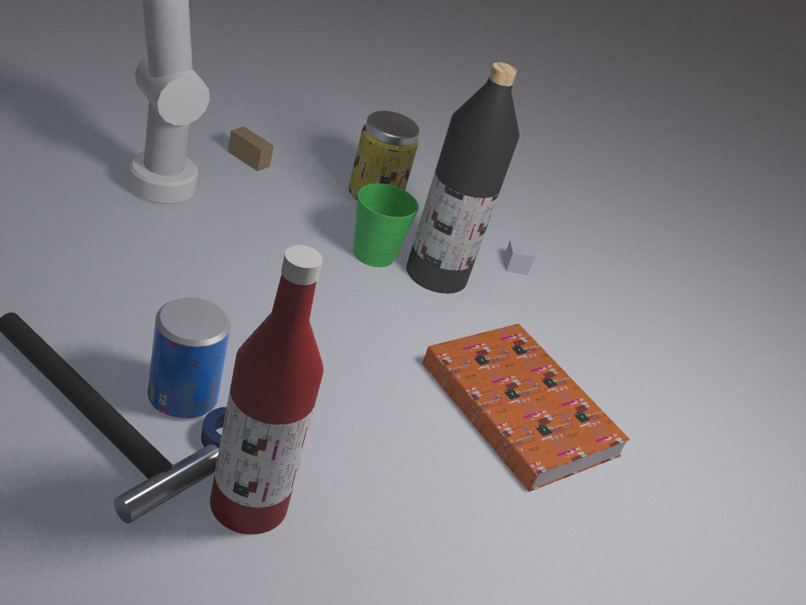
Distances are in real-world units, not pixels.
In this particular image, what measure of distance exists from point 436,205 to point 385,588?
513mm

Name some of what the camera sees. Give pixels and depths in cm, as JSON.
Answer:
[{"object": "cup", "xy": [381, 229], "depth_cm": 123.0}, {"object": "book", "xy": [524, 405], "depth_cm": 108.4}]

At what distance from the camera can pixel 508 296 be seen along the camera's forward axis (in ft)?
4.266

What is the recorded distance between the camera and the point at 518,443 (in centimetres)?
103.1

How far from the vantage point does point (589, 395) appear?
3.853ft

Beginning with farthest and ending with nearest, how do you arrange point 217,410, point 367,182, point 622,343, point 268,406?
point 367,182 → point 622,343 → point 217,410 → point 268,406

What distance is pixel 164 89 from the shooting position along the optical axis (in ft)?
3.821

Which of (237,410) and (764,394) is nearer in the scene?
(237,410)

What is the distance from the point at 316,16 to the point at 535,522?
128.0 centimetres

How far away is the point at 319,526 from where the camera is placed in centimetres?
91.4

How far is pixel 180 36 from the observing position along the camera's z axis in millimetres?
1145

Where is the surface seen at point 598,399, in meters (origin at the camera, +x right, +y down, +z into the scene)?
(0.245, 0.122, 1.172)

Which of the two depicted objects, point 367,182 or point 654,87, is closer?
point 367,182

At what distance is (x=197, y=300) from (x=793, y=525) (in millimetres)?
719

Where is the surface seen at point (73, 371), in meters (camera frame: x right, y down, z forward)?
(-0.338, 0.071, 0.962)

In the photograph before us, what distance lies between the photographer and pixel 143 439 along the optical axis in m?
0.913

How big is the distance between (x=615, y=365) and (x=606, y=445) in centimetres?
19.4

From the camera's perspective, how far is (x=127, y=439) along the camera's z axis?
910 mm
